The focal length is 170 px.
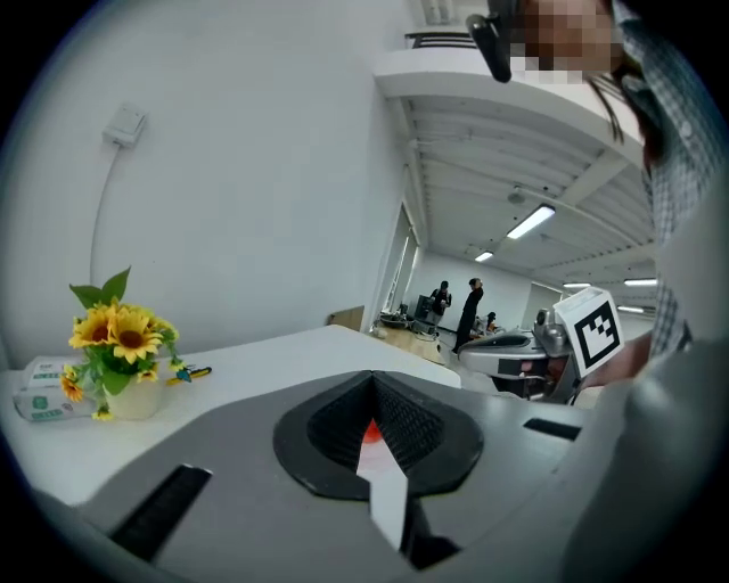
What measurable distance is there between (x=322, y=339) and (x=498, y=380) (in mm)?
579

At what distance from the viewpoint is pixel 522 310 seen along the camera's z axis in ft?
12.782

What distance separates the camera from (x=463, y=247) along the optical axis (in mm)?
4379

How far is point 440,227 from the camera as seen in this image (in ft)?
12.416

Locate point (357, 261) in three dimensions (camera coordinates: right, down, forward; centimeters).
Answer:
(-8.6, -22.9, 130.4)

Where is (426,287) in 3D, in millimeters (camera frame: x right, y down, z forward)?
(1698, -106, 4872)

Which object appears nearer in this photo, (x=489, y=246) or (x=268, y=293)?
(x=268, y=293)

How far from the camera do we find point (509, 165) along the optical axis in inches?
51.97

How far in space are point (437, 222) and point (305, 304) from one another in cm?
369.3

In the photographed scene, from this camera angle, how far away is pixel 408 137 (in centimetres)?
129.3

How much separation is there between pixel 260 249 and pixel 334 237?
1.540 feet

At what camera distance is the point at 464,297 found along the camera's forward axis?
4.528 metres

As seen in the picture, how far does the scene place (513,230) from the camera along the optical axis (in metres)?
2.124

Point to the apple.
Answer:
(370,430)

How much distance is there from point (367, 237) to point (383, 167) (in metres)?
0.619

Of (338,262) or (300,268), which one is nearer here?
(300,268)

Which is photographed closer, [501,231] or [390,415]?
[390,415]

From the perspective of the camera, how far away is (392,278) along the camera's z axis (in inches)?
134.48
